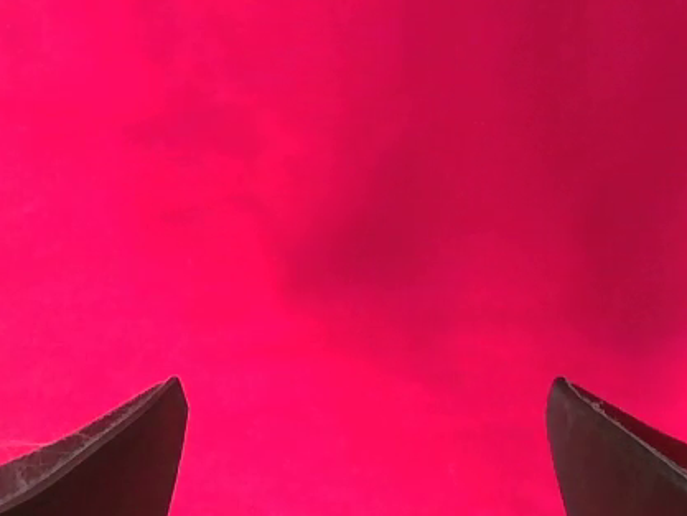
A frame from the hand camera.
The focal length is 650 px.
- how far the spot at pixel column 590, row 254 from the spot at pixel column 376, row 406
Measure in mm. Answer in a sentence.
- The distance from the spot at pixel column 590, row 254 to the spot at pixel column 376, row 406 is 81 mm.
- Who's closer to the camera, the spot at pixel column 397, row 201 or the spot at pixel column 51, row 238? Answer in a sentence.
- Depth-wise, of the spot at pixel column 397, row 201 and the spot at pixel column 51, row 238, the nearer is the spot at pixel column 397, row 201.
- Please estimate how far the spot at pixel column 307, row 122 lies from the spot at pixel column 397, row 201. Measure in mm. Answer in a sentence.
- The spot at pixel column 397, row 201 lies at a distance from the spot at pixel column 307, row 122 of about 33 mm.
- Judging from the image, how far is the spot at pixel column 51, row 238 from the spot at pixel column 598, row 2 in mm? Answer in a sentence.
- From the spot at pixel column 51, row 238 to the spot at pixel column 598, row 2 it is 180 mm.
- What's the depth of the spot at pixel column 46, row 337 in this frame in mm? Answer in a sentence.
- The spot at pixel column 46, row 337 has a depth from the camera of 236 mm.
- the depth at the spot at pixel column 307, row 122 in mm? Answer in a sentence.
- Along the camera's viewing axis, the spot at pixel column 307, row 122 is 183 mm out.
